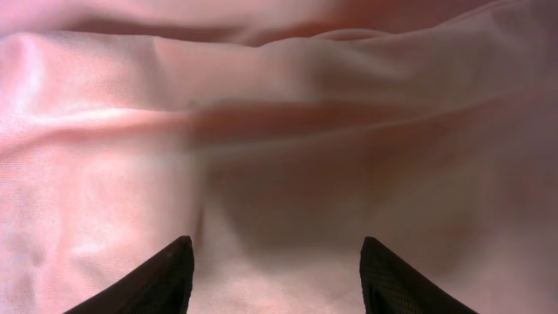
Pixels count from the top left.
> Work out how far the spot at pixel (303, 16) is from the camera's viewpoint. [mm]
~103 millimeters
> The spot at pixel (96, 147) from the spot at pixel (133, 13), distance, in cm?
~5.0 centimeters
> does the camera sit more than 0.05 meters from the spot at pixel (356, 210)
Yep
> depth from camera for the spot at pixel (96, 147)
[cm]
~10.3 centimeters
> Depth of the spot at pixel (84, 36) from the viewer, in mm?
~98 millimeters
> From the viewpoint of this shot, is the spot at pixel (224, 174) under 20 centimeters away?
Yep
